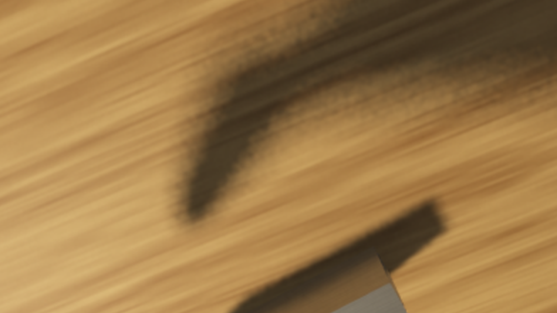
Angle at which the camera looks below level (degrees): 71
